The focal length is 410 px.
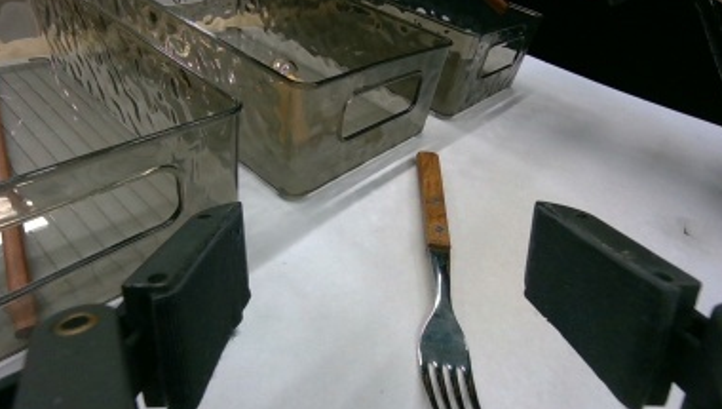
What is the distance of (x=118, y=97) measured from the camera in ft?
0.858

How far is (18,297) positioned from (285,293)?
0.102 metres

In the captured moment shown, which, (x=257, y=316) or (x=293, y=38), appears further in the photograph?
(x=293, y=38)

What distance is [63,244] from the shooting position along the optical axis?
19.4 cm

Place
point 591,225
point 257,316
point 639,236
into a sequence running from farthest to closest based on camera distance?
1. point 639,236
2. point 257,316
3. point 591,225

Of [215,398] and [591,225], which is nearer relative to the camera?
[591,225]

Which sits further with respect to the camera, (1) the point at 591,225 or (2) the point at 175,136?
(2) the point at 175,136

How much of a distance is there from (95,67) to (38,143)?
6.1 centimetres

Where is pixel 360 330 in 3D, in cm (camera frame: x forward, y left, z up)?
(19.0, 0.1, -5.8)

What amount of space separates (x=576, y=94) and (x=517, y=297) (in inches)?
13.82

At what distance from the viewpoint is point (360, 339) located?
0.187 metres

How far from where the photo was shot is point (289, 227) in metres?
0.233

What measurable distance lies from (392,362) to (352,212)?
98 millimetres

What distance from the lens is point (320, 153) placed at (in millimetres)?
241

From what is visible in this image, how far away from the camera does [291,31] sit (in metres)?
0.401

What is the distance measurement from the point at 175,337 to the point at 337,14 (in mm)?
344

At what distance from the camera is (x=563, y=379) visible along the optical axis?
18.9 cm

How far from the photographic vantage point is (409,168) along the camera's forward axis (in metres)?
0.300

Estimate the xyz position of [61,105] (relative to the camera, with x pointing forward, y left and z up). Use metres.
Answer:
(0.278, 0.208, 0.069)

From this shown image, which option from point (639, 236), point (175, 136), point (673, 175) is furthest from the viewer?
point (673, 175)

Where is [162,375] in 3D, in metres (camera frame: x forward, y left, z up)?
(0.067, 0.032, -0.028)

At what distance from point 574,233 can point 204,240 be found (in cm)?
7.4

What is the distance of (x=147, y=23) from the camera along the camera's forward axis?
271mm
